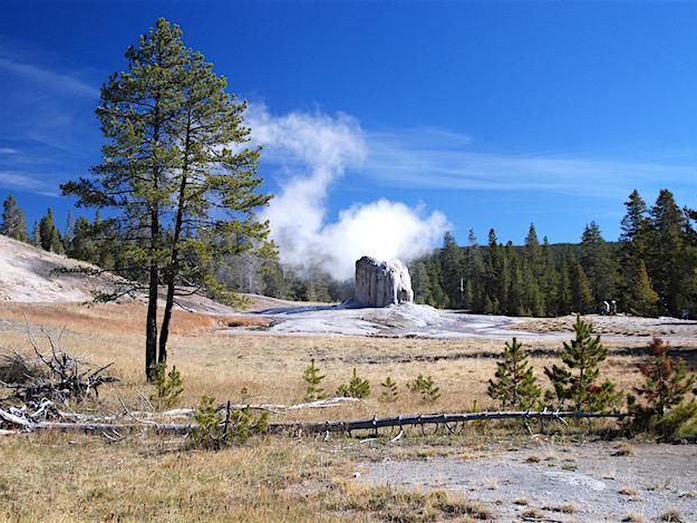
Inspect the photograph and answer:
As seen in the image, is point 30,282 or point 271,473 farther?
point 30,282

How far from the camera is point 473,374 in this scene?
24195 millimetres

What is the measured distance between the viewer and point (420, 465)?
9.54m

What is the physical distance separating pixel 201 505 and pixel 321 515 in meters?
1.69

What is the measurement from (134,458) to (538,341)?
3669 cm

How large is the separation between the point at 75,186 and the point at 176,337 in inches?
1167

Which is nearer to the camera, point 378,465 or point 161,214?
point 378,465

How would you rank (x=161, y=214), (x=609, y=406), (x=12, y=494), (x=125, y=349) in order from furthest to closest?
(x=125, y=349) > (x=161, y=214) > (x=609, y=406) > (x=12, y=494)

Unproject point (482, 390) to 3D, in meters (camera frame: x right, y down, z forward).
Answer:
(4.75, 4.60, 19.02)

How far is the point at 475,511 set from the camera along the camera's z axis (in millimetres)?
6792

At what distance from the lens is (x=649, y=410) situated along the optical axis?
38.2 feet

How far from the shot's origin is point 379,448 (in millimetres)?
10959

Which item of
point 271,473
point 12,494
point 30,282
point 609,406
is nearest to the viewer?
point 12,494

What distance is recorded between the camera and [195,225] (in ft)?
59.1

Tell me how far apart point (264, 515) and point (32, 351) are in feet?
58.2

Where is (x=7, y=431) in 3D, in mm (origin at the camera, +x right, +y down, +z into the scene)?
(-6917, 3438, 11007)

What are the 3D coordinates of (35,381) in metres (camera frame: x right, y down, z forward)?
(-8.32, 3.20, 14.41)

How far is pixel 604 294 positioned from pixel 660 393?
2714 inches

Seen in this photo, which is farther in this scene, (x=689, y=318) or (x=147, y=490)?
(x=689, y=318)

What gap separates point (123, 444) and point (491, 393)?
31.9 ft

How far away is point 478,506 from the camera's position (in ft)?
22.6

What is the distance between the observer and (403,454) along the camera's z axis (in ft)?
34.1

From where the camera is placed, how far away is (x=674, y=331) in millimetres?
42381
